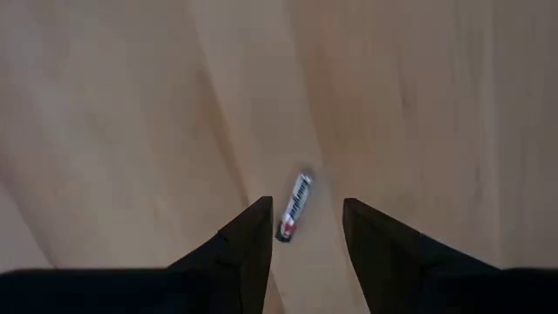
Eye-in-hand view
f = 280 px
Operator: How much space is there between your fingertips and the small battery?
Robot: 6.3 cm
